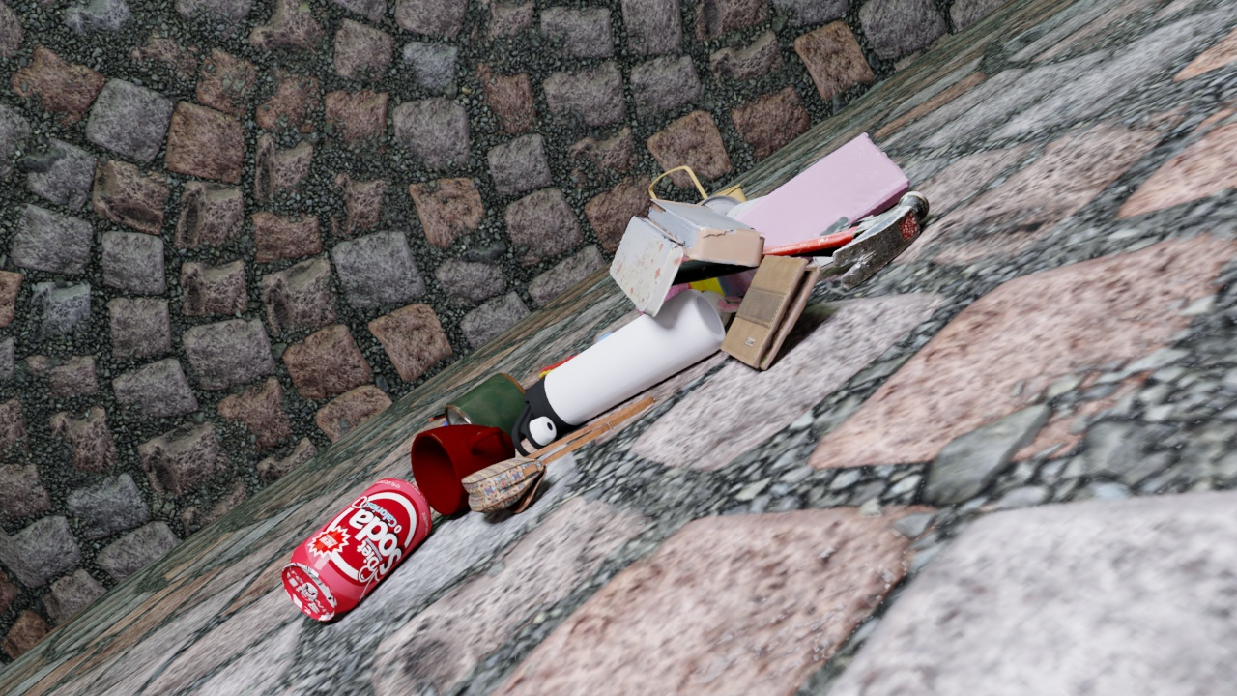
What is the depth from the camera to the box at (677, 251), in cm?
91.1
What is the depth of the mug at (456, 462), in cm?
90.1
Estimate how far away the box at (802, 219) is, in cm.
104.2
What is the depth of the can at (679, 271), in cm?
114.7
